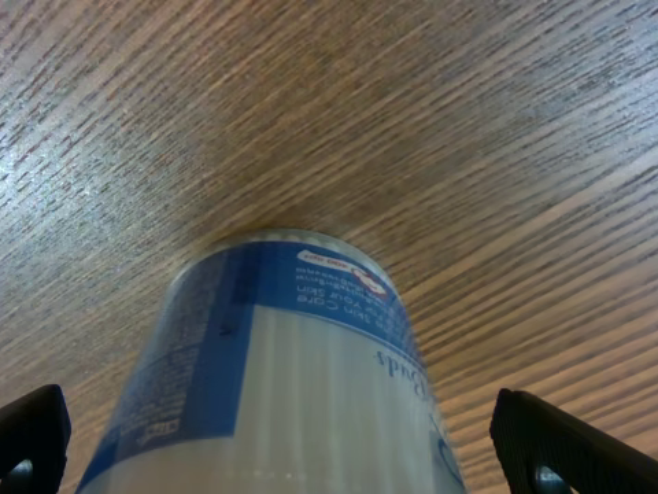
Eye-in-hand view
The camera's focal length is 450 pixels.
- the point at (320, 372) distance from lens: 3.0 inches
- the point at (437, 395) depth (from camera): 6.1 inches
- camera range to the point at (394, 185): 4.5 inches
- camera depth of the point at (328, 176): 4.4 inches
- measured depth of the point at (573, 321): 5.6 inches
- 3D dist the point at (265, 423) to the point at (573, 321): 4.4 inches
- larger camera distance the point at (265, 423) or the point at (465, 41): The point at (465, 41)
